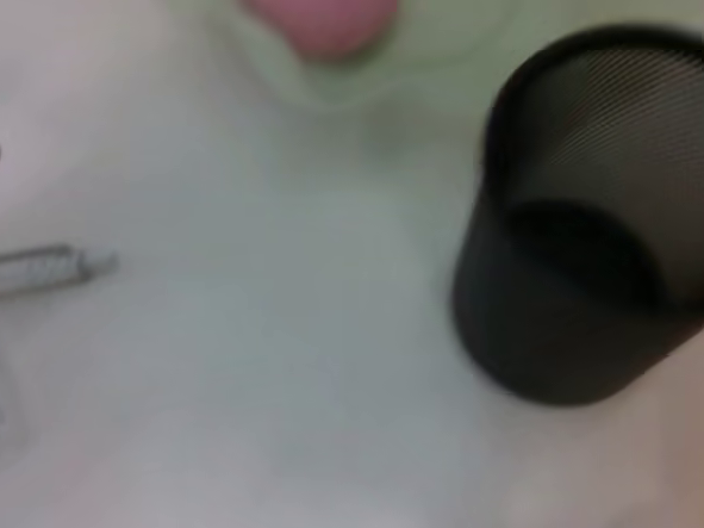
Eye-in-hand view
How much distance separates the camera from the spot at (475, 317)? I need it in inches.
The camera is 9.6 in from the spot at (475, 317).
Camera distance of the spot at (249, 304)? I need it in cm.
27.6 cm or so.
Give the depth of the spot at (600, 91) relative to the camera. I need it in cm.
It's about 20.9 cm away.
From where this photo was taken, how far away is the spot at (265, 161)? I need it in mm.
Somewhere near 298 mm.
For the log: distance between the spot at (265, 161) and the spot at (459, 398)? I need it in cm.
Around 12.4 cm.
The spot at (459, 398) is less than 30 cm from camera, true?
yes
